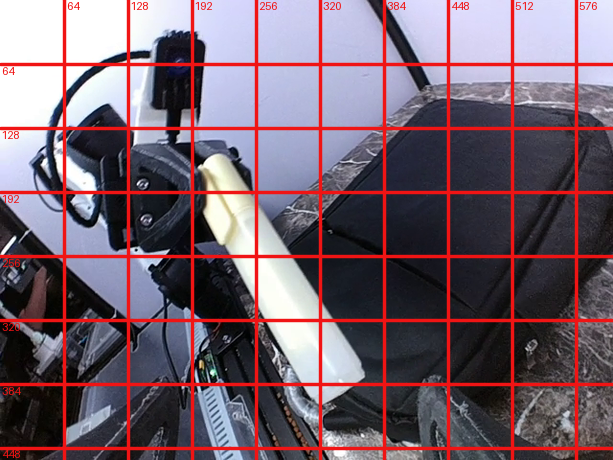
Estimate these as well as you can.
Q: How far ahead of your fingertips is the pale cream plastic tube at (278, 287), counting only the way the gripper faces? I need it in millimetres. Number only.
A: 31
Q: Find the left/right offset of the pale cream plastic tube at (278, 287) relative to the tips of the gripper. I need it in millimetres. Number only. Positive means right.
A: -7
